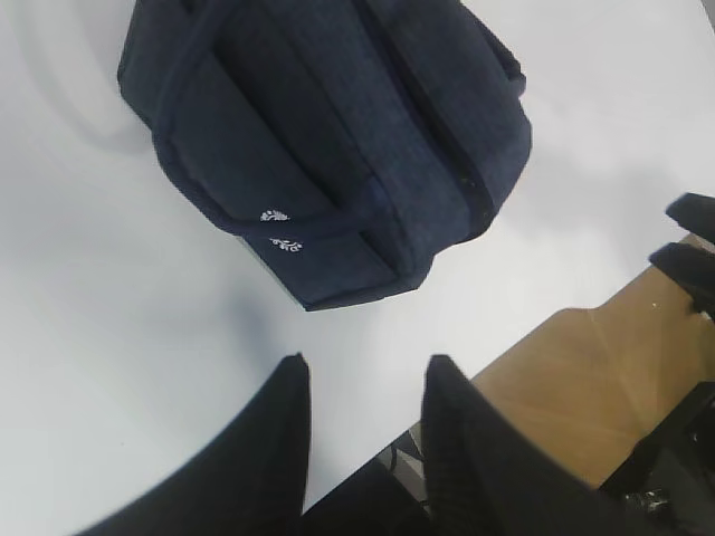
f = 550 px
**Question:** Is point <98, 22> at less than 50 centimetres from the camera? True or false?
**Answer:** true

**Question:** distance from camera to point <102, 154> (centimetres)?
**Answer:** approximately 39 centimetres

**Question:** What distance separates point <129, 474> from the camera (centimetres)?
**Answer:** approximately 38 centimetres

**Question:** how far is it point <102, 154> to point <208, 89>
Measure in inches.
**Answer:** approximately 6 inches

